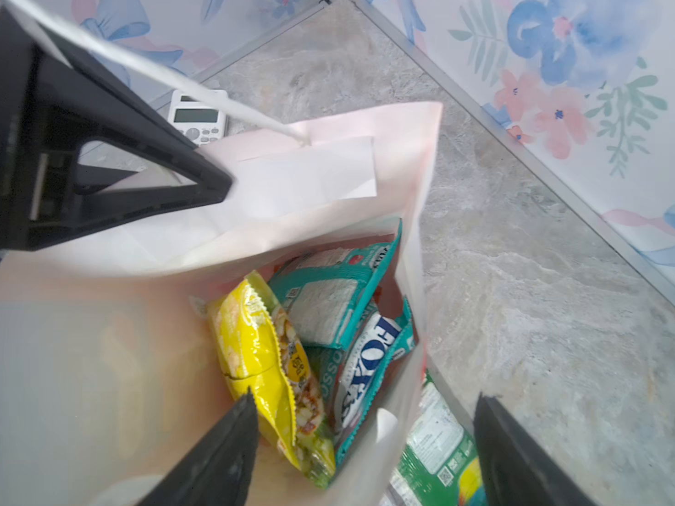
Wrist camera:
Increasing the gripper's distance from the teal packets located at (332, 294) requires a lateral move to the right.
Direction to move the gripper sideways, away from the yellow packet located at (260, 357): right.
